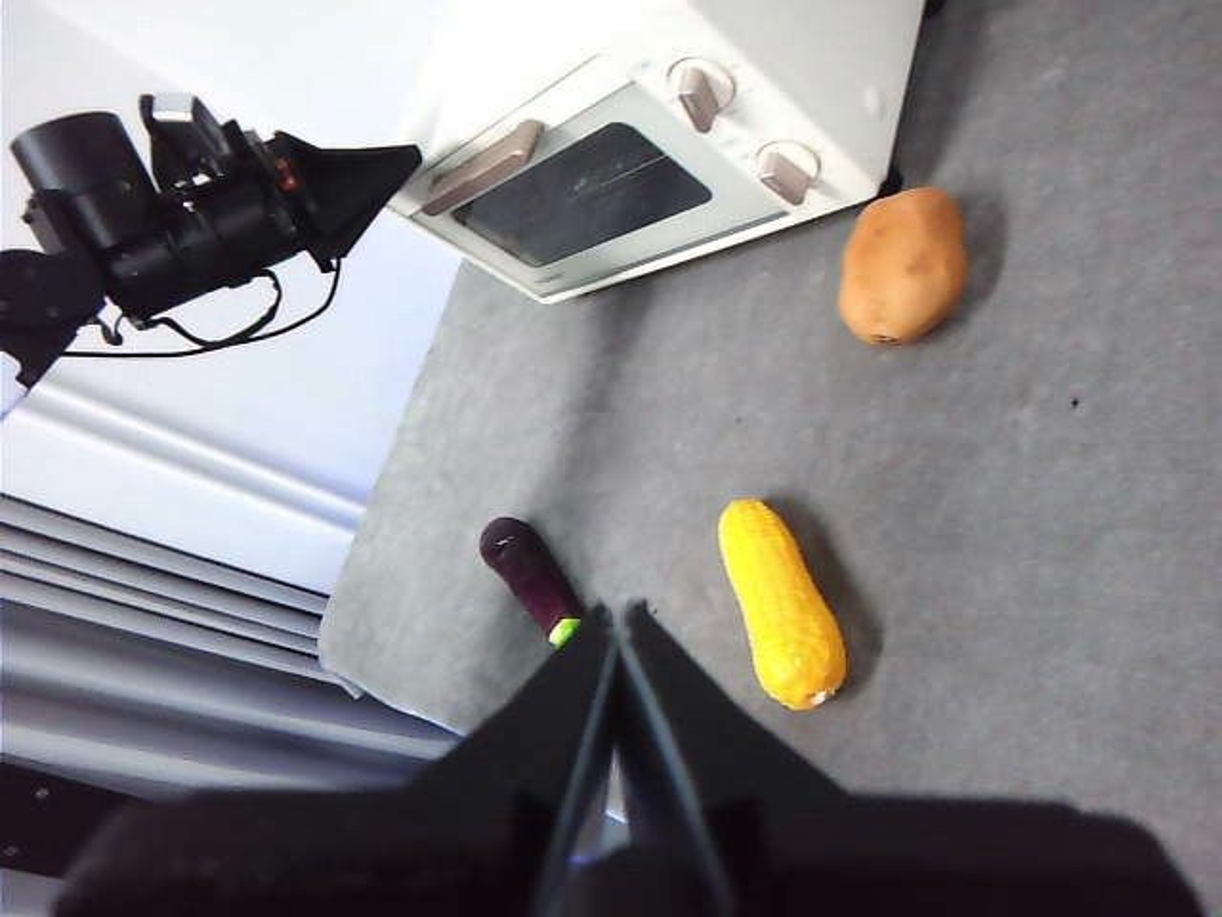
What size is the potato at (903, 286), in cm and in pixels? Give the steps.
Real size: about 8.1 cm
Endpoints: (903, 193), (903, 342)
Apparent size = 342 - 193 = 149 px
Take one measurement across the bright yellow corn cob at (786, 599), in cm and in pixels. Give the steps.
Real size: about 4.0 cm
Endpoints: (744, 612), (817, 591)
Apparent size = sqrt((817 - 744)^2 + (612 - 591)^2) = 76 px
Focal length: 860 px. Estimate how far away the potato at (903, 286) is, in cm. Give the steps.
Depth = focal length * real size / apparent size = 860 * 8.1 / 149 = 46.8 cm
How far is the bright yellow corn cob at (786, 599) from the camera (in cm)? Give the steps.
Depth = focal length * real size / apparent size = 860 * 4.0 / 76 = 45.3 cm
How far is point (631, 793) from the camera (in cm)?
11.5
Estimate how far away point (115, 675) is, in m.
1.443
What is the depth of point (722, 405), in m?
0.598
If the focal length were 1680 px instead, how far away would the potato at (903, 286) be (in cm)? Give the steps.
Depth = focal length * real size / apparent size = 1680 * 8.1 / 149 = 91.3 cm
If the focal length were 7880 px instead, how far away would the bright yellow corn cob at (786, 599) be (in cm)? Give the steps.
Depth = focal length * real size / apparent size = 7880 * 4.0 / 76 = 414.7 cm
